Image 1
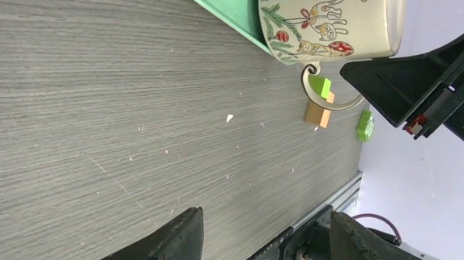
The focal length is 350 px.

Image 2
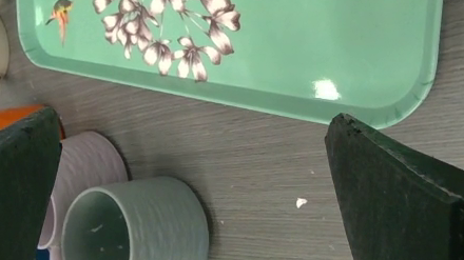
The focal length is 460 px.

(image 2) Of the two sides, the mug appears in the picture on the left.
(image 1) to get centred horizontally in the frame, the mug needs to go left.
